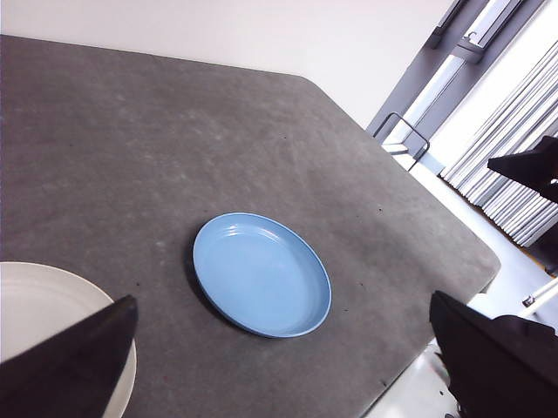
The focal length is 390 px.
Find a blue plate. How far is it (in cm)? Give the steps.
Location: (262, 274)
Edge pixels: (199, 230), (323, 322)
Apparent size = sqrt((323 - 199)**2 + (322 - 230)**2) = 154 px
True size ~ 19.9 cm
Depth = focal length * true size / apparent size = 390 * 19.9 / 154 = 50.4 cm
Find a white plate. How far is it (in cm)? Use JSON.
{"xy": [44, 314], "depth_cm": 37.8}
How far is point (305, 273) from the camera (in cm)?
57.4
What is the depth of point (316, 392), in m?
0.46
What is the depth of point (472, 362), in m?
0.10
